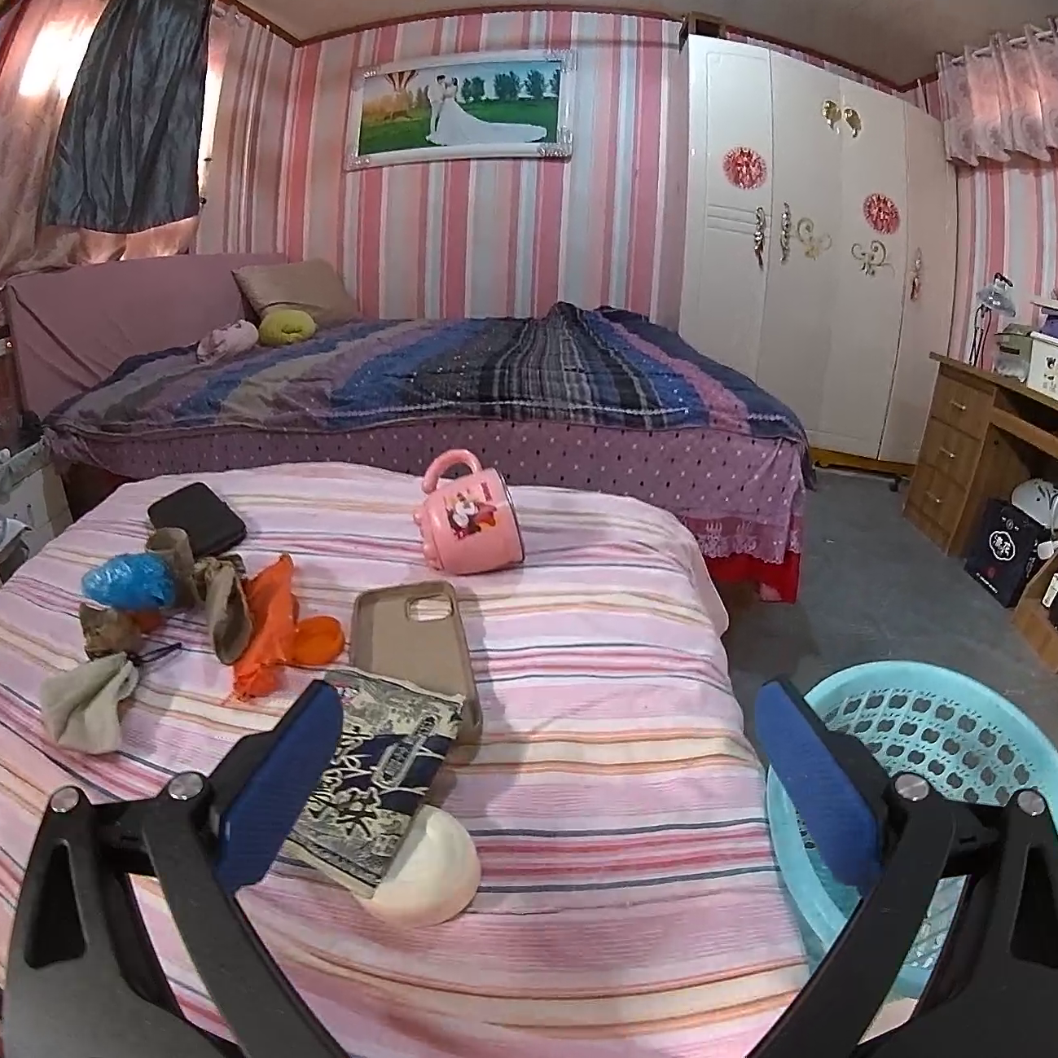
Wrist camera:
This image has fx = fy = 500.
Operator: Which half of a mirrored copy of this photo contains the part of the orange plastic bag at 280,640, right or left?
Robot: Right.
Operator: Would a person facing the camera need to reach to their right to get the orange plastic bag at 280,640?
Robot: Yes.
